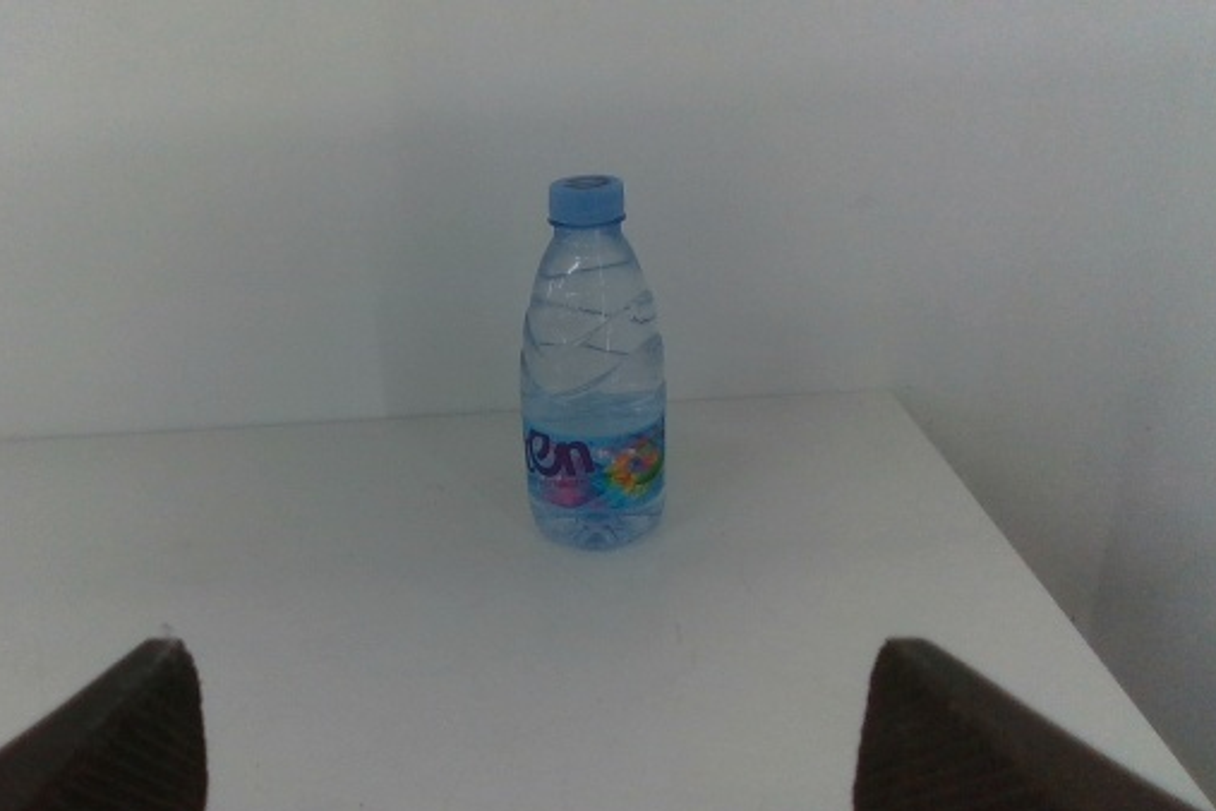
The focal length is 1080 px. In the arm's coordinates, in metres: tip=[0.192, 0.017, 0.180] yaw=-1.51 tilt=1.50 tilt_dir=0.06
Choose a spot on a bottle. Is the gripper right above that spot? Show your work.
Bottle: at (596, 382)
Spot straight below the gripper: below the image
Gap right in the image ~ 0.040 m
Gap up in the image ~ 0.339 m
Image right, in the arm's axes = (cos(yaw), sin(yaw)) = (cos(-1.51), sin(-1.51)) = (0.061, -0.998)
Image up, in the arm's axes = (-sin(yaw), cos(yaw)) = (0.998, 0.061)
Move = gap right * image right + gap up * image up = 0.040 * (0.061, -0.998) + 0.339 * (0.998, 0.061) = (0.341, -0.019) m
New position = tip + move = (0.192, 0.017) + (0.341, -0.019) = (0.533, -0.002) m
Distance to move = sqrt(0.341**2 + (-0.019)**2) = 0.342 m
Lined up (within 0.02 m)? 0.342 >= 0.02, so no
